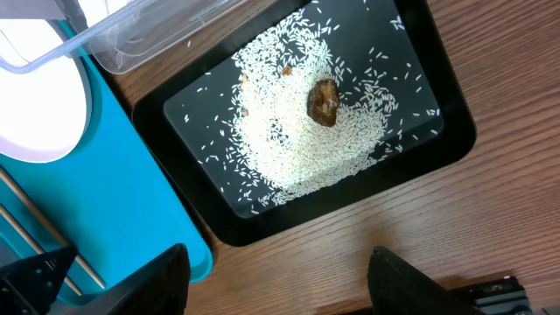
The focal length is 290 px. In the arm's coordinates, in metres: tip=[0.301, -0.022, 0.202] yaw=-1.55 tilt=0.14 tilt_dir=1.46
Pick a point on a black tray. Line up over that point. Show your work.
Black tray: at (240, 227)
Spot straight below the gripper: (306, 111)
Offset right in the picture ≈ -0.073 m
Offset up in the picture ≈ -0.145 m
Picture right, in the arm's axes = (cos(yaw), sin(yaw)) = (cos(-1.55), sin(-1.55)) = (0.021, -1.000)
Picture up, in the arm's axes = (-sin(yaw), cos(yaw)) = (1.000, 0.021)
Move = offset right × picture right + offset up × picture up = -0.073 × (0.021, -1.000) + (-0.145) × (1.000, 0.021) = (-0.147, 0.070) m
New position = tip + move = (0.301, -0.022) + (-0.147, 0.070) = (0.154, 0.048) m
Distance to move = √((-0.147)² + 0.070²) = 0.163 m
Lined up already (within 0.02 m)? 0.163 ≥ 0.02, so no
